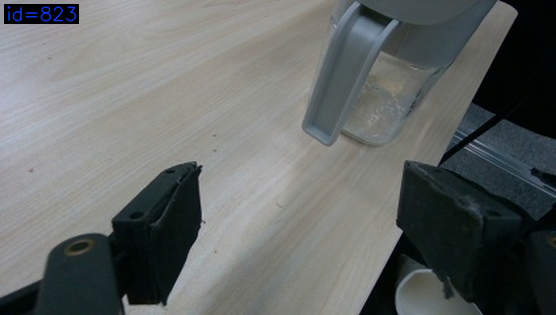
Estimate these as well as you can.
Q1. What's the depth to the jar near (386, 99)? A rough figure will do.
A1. 0.17 m.

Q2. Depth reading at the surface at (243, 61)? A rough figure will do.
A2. 0.24 m.

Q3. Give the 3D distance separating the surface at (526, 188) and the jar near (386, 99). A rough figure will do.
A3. 1.22 m.

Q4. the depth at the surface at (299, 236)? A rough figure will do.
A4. 0.16 m.

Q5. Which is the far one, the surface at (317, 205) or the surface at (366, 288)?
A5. The surface at (317, 205).

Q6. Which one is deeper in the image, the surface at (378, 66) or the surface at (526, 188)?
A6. The surface at (526, 188).

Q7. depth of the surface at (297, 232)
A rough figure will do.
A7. 0.16 m.

